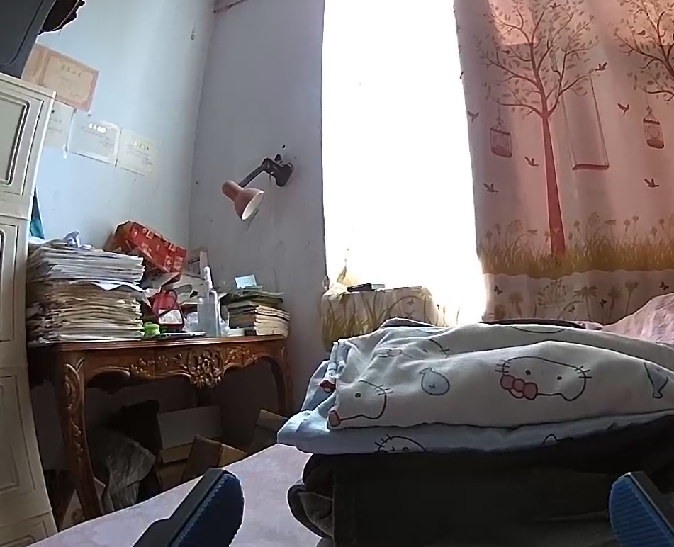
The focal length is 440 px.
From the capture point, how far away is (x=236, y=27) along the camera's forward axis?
6.596 feet

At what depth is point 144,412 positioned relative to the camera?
4.206 feet

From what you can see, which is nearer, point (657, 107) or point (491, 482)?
point (491, 482)

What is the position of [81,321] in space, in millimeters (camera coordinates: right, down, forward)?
(-603, 82, 887)

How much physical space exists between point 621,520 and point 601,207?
133.4cm

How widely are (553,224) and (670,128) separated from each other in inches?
21.77

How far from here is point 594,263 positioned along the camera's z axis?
1.141 m

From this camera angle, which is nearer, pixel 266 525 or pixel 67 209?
pixel 266 525

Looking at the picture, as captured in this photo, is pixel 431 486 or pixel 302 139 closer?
pixel 431 486

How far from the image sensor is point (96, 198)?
4.748ft

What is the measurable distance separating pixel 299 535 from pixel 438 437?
0.740 feet

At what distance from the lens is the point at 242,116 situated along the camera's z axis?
6.127 feet

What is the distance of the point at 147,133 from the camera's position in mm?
1702

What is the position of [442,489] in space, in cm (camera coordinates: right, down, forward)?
(5.6, 11.9, 21.5)

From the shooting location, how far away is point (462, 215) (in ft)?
4.472

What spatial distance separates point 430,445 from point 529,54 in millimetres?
1632

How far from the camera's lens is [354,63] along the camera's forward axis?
5.408ft

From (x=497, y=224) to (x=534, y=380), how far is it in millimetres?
1150

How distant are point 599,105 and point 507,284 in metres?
0.704

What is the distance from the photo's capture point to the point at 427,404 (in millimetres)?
222

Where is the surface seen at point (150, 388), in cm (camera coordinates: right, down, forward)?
(-66.5, 36.8, 138.9)

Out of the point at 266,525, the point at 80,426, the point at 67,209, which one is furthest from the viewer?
the point at 67,209

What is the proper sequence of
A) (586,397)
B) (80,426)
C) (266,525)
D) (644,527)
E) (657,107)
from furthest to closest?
(657,107) > (80,426) > (266,525) > (586,397) > (644,527)
